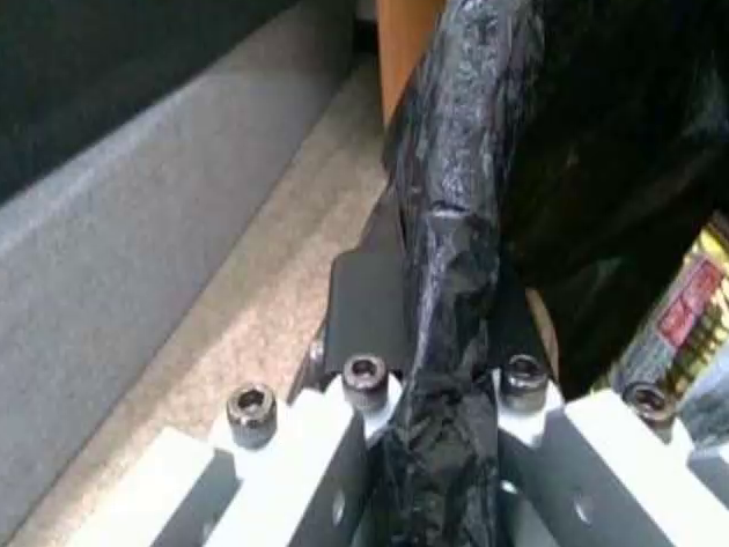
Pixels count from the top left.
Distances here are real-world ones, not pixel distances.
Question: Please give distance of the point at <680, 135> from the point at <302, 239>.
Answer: 52.1 centimetres

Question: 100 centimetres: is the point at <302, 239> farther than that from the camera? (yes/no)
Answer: no

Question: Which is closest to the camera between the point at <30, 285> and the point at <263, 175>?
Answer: The point at <30, 285> is nearer.

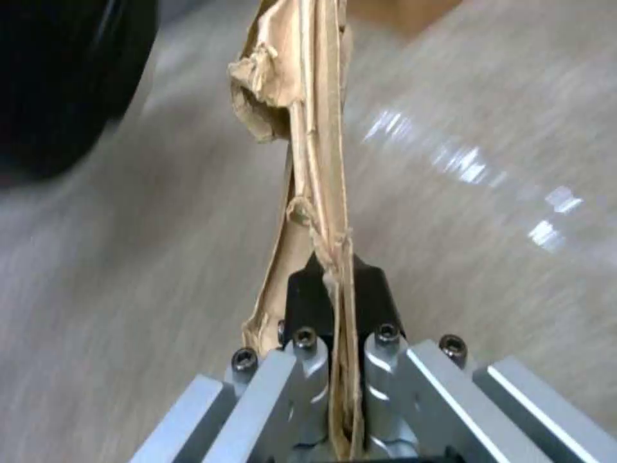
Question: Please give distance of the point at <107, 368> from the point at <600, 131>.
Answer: 43.7 centimetres

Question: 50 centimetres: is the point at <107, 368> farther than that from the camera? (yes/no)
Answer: no

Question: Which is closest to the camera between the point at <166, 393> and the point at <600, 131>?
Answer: The point at <166, 393> is nearer.

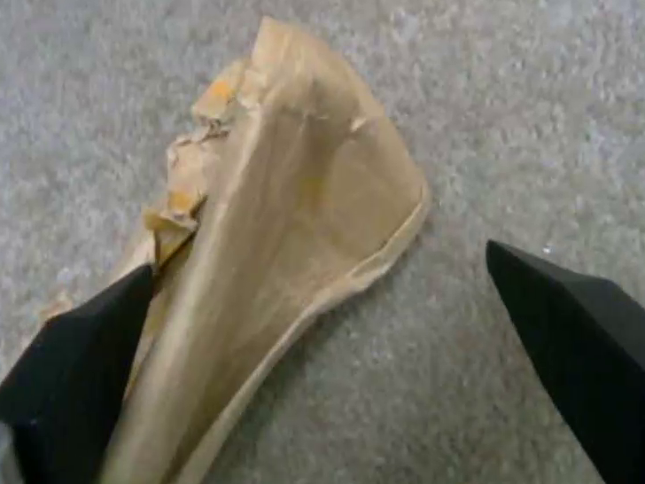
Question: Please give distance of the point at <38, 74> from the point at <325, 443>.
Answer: 18.6 centimetres

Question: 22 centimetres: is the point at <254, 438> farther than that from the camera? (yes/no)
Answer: no

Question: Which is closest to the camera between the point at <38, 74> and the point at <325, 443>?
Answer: The point at <325, 443> is nearer.

